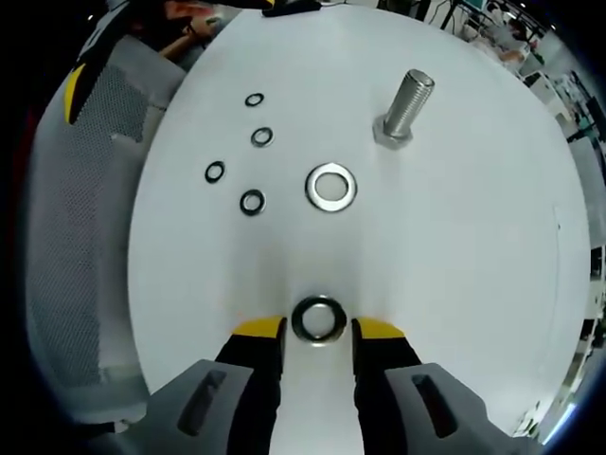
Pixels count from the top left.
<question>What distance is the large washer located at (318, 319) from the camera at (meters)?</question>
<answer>About 0.121 m from the camera.</answer>
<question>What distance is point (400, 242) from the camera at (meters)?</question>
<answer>About 0.128 m from the camera.</answer>
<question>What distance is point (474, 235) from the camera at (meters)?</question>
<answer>About 0.127 m from the camera.</answer>
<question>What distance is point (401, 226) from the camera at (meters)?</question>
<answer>About 0.130 m from the camera.</answer>
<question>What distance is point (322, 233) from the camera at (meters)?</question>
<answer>About 0.130 m from the camera.</answer>
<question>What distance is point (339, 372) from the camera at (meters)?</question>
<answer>About 0.115 m from the camera.</answer>
